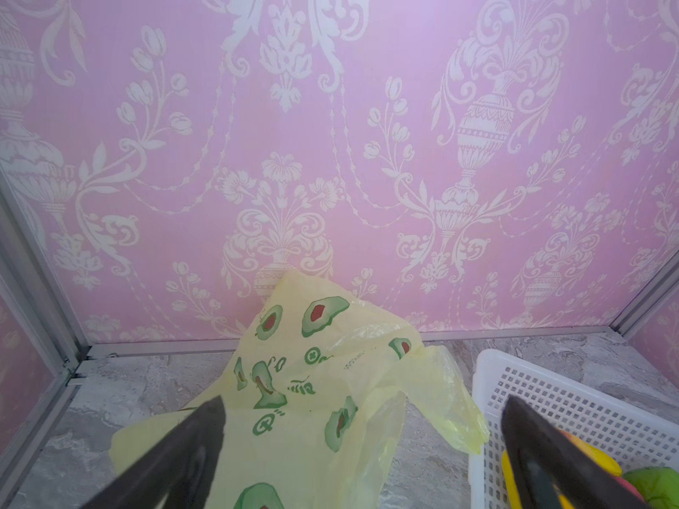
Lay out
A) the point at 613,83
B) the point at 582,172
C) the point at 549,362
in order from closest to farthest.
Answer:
the point at 613,83, the point at 582,172, the point at 549,362

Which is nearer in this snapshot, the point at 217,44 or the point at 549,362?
the point at 217,44

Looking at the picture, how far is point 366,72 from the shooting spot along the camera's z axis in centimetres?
34.0

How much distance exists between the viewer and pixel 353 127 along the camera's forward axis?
1.223 ft

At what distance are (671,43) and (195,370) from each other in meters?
0.826

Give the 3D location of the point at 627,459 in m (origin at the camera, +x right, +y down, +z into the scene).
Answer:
(0.433, 0.288, 0.398)

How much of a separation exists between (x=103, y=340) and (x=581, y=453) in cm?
65.3

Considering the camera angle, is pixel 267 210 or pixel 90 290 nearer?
pixel 267 210

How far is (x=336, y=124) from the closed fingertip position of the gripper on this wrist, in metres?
0.344

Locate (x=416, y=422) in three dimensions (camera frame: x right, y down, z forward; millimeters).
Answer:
(124, 248, 448)

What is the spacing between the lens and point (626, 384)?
0.552 metres

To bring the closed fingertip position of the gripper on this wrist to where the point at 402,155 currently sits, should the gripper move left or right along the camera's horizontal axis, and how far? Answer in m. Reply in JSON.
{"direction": "right", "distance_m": 0.083}

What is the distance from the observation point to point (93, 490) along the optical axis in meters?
0.358

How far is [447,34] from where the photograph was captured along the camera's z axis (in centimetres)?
32.5

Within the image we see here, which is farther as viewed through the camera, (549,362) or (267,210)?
(549,362)

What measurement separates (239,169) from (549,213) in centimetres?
51.8

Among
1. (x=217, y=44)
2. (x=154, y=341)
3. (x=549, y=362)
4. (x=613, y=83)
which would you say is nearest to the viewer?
(x=217, y=44)

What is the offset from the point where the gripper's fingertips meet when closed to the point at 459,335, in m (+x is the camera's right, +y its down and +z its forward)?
(0.259, 0.118, 0.519)

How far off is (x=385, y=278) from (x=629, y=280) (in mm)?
608

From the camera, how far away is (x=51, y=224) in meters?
0.405

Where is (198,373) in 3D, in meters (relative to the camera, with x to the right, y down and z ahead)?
(-0.221, 0.177, 0.479)

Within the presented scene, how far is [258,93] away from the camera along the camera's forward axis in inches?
13.49

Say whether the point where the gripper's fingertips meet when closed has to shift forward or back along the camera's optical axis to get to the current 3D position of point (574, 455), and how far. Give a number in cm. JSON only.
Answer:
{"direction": "back", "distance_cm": 3.1}

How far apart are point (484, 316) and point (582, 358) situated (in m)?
0.231

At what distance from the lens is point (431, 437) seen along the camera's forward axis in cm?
43.0

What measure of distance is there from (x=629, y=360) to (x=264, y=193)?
0.850m

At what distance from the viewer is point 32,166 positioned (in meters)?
0.364
